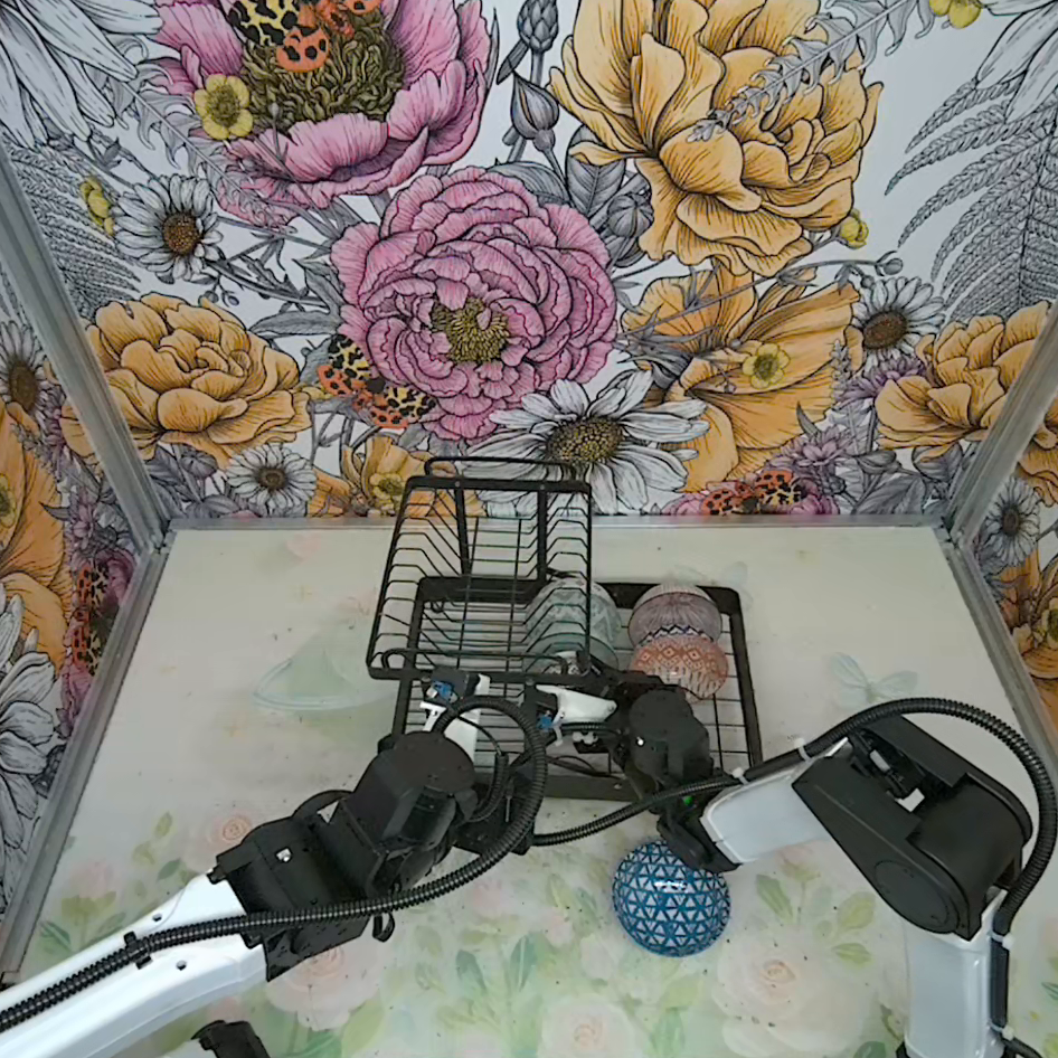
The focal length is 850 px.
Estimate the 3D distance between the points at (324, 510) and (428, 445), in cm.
20.9
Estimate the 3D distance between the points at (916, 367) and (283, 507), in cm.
89.0
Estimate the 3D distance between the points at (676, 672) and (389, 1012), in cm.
49.5
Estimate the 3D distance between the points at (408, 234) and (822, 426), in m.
0.600
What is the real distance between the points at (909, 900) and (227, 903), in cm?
42.3
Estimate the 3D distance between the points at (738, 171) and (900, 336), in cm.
30.7
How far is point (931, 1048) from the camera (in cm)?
64.3
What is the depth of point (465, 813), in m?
0.571
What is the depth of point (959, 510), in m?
1.252
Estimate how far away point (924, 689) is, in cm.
106.3
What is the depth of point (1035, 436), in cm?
111.7
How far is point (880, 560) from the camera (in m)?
1.225
